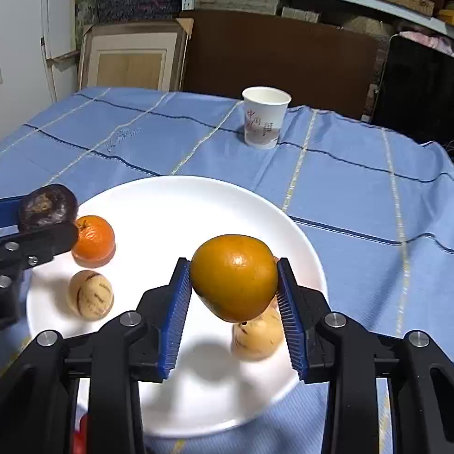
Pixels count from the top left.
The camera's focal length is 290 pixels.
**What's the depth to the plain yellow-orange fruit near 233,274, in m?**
0.104 m.

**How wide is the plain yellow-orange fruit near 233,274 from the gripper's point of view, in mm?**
34 mm.

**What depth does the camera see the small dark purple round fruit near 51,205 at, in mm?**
143 mm.

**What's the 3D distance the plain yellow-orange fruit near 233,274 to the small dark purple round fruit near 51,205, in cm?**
11.6 cm.

